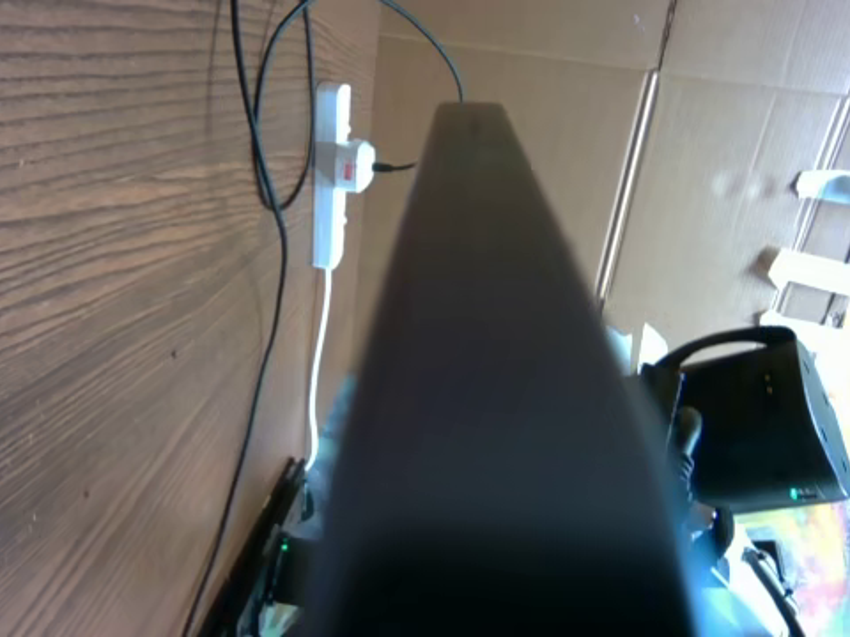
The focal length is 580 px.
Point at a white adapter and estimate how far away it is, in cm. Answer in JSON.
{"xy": [344, 156], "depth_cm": 60.2}
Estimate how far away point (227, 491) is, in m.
0.484
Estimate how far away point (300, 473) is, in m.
0.698
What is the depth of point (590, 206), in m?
0.957
